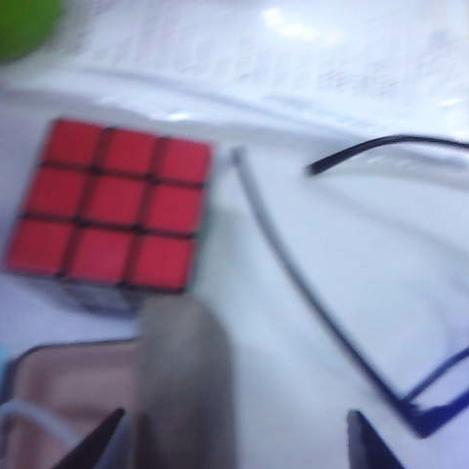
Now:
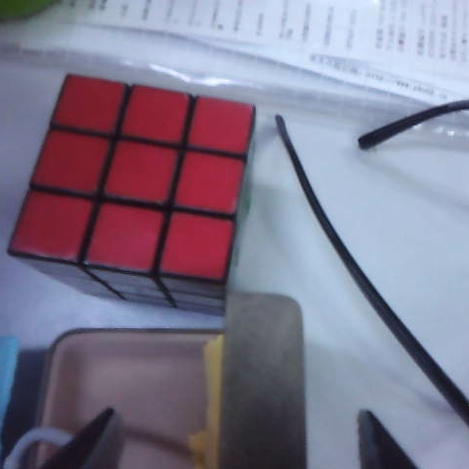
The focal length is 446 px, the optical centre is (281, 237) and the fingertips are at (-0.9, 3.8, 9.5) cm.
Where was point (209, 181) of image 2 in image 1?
[172, 207]
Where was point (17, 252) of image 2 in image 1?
[5, 269]
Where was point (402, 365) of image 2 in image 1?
[340, 362]
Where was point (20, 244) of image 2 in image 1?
[11, 262]
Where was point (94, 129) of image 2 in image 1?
[75, 165]
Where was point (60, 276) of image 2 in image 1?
[41, 291]
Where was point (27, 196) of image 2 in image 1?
[15, 222]
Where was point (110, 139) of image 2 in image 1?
[89, 173]
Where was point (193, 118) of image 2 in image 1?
[160, 155]
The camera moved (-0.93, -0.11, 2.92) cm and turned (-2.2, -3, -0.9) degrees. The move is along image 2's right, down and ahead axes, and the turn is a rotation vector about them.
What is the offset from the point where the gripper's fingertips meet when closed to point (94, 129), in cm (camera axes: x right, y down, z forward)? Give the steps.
Match in image 1: (75, 165)
Lens distortion: small
With the camera's turn undone = (75, 165) rotated by (2.2, 3, 0.9) degrees = (103, 146)
Disparity in y = 146 - 129 = 17 px
Pixels from centre = 146 - 237 = -91 px
Depth = (focal length * move down - pixels from centre * move ahead) / disparity = (446 * (-0.11) - (-91) * 2.92) / 17 = (-49.06 - (-265.72)) / 17 = 216.66 / 17 = 12.7 cm
Right of the camera = (x - centre x) * depth / focal length = (94 - 281) * 12.7 / 446 = -5.3 cm
Down from the camera = (y - centre y) * depth / focal length = (129 - 237) * 12.7 / 446 = -3.1 cm
Offset = (right, down, depth) - fingertips = (-5.3, -3.1, 12.7) - (-0.9, 3.8, 9.5) = (-4.4, -6.9, 3.2) cm
Is that point where the fingertips would close? no
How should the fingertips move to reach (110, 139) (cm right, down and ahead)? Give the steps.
Match in image 1: (89, 173)
Lens distortion: small
With the camera's turn undone = (89, 173) rotated by (2.2, 3, 0.9) degrees = (116, 154)
Disparity in y = 154 - 139 = 15 px
Pixels from centre = 154 - 237 = -83 px
Depth = (focal length * move down - pixels from centre * move ahead) / disparity = (446 * (-0.11) - (-83) * 2.92) / 15 = (-49.06 - (-242.36)) / 15 = 193.3 / 15 = 12.9 cm
Right of the camera = (x - centre x) * depth / focal length = (110 - 281) * 12.9 / 446 = -4.9 cm
Down from the camera = (y - centre y) * depth / focal length = (139 - 237) * 12.9 / 446 = -2.8 cm
Offset = (right, down, depth) - fingertips = (-4.9, -2.8, 12.9) - (-0.9, 3.8, 9.5) = (-4.0, -6.6, 3.4) cm
Is that point where the fingertips would close? no
